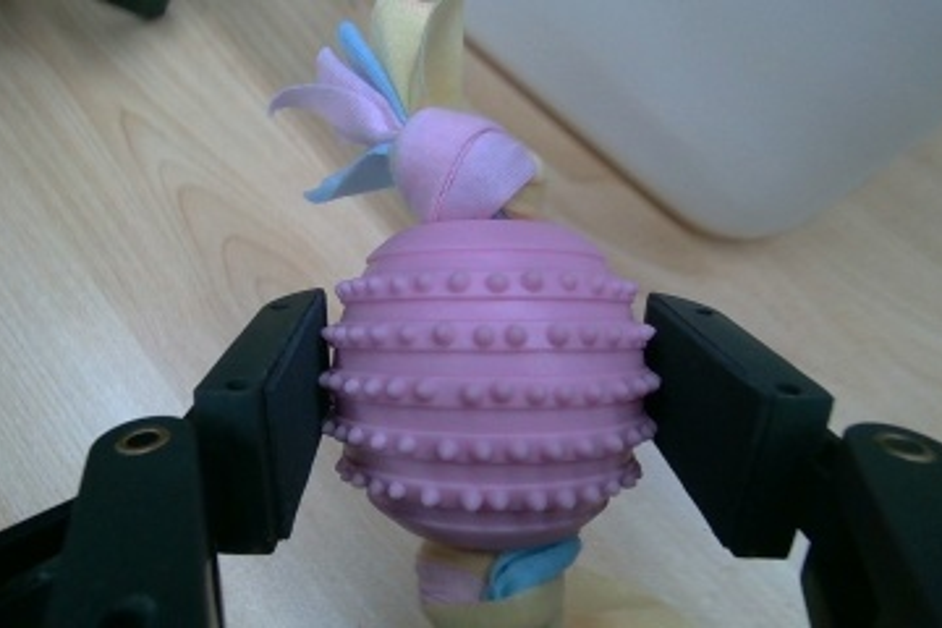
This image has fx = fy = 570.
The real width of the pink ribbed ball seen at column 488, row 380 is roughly 51 mm.
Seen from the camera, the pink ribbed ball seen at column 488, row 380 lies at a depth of 75 mm.
